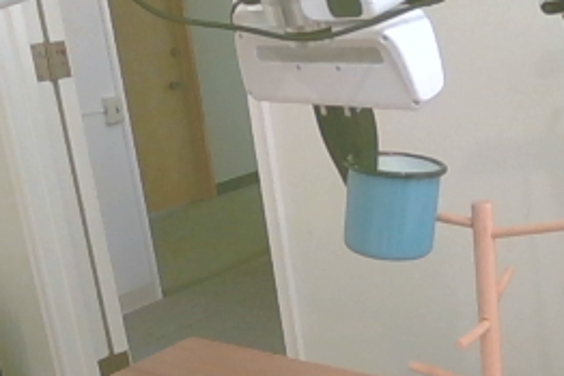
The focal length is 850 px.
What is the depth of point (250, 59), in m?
0.76
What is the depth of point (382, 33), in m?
0.64
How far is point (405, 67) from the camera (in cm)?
64.3
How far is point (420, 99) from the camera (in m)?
0.66
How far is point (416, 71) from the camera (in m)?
0.64
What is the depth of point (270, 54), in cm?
74.2
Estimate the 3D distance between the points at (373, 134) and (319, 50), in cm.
9.0
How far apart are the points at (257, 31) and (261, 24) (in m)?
0.009
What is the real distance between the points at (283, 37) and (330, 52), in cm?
4.9
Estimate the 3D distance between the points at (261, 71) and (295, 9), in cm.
10.9
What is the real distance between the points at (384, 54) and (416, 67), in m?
0.03
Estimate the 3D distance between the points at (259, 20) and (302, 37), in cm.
6.2
